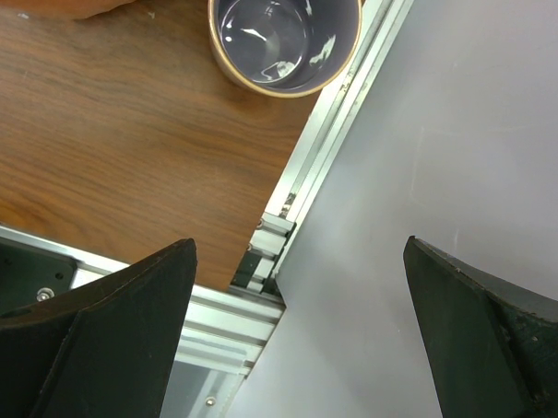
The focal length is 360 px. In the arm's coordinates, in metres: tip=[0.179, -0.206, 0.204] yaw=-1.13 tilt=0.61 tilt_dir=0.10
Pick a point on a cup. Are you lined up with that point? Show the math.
Cup: at (283, 31)
Going straight down, the gripper lands at: (251, 159)
Gap right in the picture ≈ 0.029 m
Gap up in the picture ≈ 0.107 m
Picture right, in the arm's axes = (cos(yaw), sin(yaw)) = (cos(-1.13), sin(-1.13)) = (0.427, -0.904)
Picture up, in the arm's axes = (-sin(yaw), cos(yaw)) = (0.904, 0.427)
Move = gap right * picture right + gap up * picture up = 0.029 * (0.427, -0.904) + 0.107 * (0.904, 0.427) = (0.109, 0.019) m
New position = tip + move = (0.179, -0.206) + (0.109, 0.019) = (0.288, -0.187) m
Length of the move = sqrt(0.109^2 + 0.019^2) = 0.111 m
Lined up (within 0.02 m)? 0.111 >= 0.02, so no
